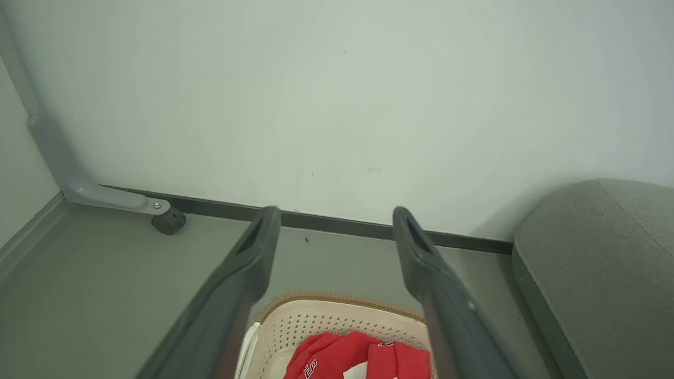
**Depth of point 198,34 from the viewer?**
I'd estimate 43.6 centimetres.

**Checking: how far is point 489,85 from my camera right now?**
Point 489,85 sits about 49.3 centimetres away.

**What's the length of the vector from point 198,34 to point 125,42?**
It comes to 12.0 centimetres.

